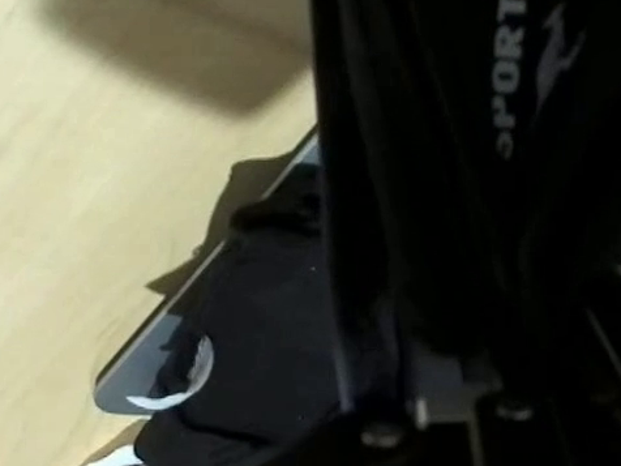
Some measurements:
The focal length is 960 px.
Say the depth of pixel (304, 388). Give it in cm.
Close to 33cm.
How far off is pixel (214, 110) from whoever took this picture (cm)?
Pixel (214, 110) sits about 29cm away.
How far is pixel (514, 118) located from pixel (264, 122) (cm)?
They're about 18cm apart.
Do you think pixel (316, 385) or pixel (115, 67) is closer to the camera?
Looks like pixel (115, 67).
I'd like to know the distance between pixel (236, 268) and pixel (115, 67). Give it in cm.
I get 7cm.
When you look at this photo, can you tell me which of the two, pixel (514, 118) or pixel (236, 268), is positioned farther away from the camera that took it?
I'd go with pixel (236, 268).
What's the distance from my viewpoint to pixel (264, 122) (cm)?
31cm, roughly.
What is the direct line distance between pixel (214, 110) and pixel (316, 385) (cm)?
Roughly 10cm.
